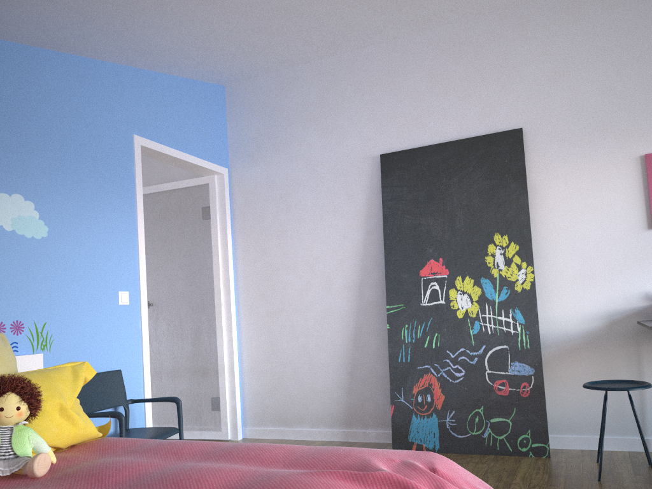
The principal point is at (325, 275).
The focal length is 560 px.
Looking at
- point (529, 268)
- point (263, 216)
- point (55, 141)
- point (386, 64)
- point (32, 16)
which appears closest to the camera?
point (32, 16)

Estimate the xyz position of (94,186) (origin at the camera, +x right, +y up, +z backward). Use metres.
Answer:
(-1.34, 0.51, -3.25)

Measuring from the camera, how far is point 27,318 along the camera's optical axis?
2.79 metres

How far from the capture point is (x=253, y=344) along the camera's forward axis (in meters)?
4.39

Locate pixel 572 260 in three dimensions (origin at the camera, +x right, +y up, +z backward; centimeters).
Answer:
(151, 9, -346)

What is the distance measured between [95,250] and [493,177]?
2.47 m

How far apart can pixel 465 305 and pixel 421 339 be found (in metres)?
0.36

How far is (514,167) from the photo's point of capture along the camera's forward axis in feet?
11.7

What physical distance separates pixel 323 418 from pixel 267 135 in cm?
220

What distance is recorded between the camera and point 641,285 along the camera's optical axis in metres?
3.30

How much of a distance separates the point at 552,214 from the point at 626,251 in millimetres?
470

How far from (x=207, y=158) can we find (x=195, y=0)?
1.67m

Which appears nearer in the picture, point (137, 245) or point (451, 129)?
point (137, 245)

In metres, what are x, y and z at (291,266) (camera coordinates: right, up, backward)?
(-0.26, 0.07, -4.28)

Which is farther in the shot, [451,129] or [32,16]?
[451,129]

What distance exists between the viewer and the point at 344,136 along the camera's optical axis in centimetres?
414

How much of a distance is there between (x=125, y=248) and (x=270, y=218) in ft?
4.13

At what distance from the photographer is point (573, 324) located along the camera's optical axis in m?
3.45

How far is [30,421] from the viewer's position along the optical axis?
1.95m

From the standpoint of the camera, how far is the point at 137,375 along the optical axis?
343cm

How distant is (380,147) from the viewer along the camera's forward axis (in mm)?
4016

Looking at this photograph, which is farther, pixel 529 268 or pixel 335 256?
pixel 335 256

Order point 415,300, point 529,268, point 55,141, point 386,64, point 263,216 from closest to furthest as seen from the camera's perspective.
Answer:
point 55,141 → point 529,268 → point 415,300 → point 386,64 → point 263,216
